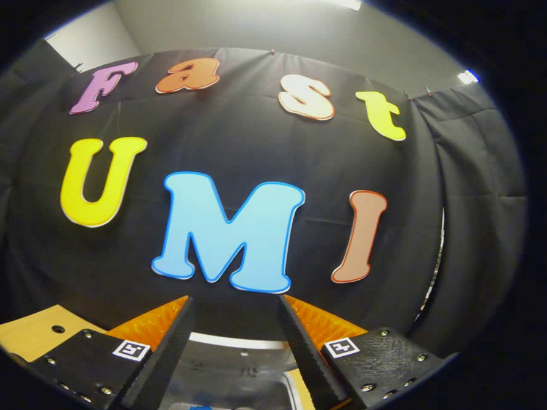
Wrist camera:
camera-to-point <246, 266> distance:
41.7 centimetres.
point <257, 69> distance from viewpoint:
55.4 centimetres.
camera-to-point <103, 296> distance:
33.6 centimetres.
distant one of point <125, 164>, point <369, 208>:
Point <369, 208>.
point <90, 259> depth value:
34.2 centimetres.
point <129, 189> depth:
39.5 centimetres.
